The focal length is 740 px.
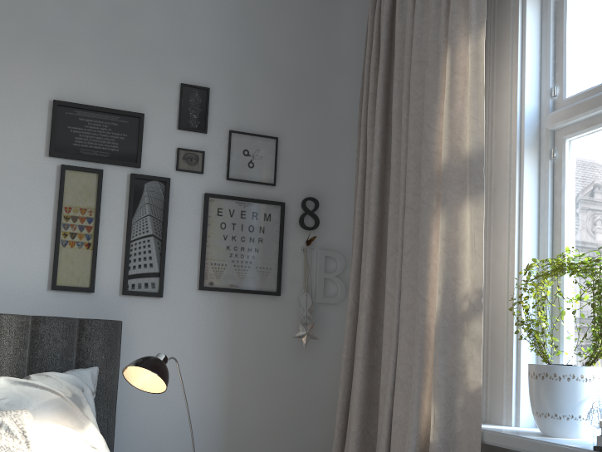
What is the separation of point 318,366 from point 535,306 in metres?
1.15

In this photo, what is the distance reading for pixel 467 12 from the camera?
2574mm

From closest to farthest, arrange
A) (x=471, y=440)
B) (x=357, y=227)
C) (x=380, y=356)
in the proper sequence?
(x=471, y=440) < (x=380, y=356) < (x=357, y=227)

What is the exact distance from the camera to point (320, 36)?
3477mm

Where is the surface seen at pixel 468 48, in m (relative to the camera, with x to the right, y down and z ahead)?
(0.57, -0.60, 2.55)

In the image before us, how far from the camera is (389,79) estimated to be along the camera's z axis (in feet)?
10.0

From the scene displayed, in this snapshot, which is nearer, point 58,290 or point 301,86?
point 58,290

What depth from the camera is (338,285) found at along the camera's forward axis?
331 cm

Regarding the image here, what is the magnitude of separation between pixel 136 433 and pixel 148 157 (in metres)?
1.14

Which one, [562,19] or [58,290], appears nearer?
[562,19]

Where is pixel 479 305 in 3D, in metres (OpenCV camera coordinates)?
(0.56, 0.25, 2.32)

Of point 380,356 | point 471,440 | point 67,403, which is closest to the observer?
point 471,440

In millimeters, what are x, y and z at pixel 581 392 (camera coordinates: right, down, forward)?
(801, 476, 2102)

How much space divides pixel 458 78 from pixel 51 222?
5.37ft

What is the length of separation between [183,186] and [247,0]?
906mm

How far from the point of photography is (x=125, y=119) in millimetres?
3068

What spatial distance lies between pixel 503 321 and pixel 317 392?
1.04 metres

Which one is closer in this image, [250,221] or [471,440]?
[471,440]

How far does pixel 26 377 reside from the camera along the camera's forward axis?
257 centimetres

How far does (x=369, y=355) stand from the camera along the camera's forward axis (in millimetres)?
2800

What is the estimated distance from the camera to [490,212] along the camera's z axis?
264cm

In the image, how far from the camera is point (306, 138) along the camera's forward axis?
3.38 metres

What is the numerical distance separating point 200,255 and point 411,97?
1083 mm
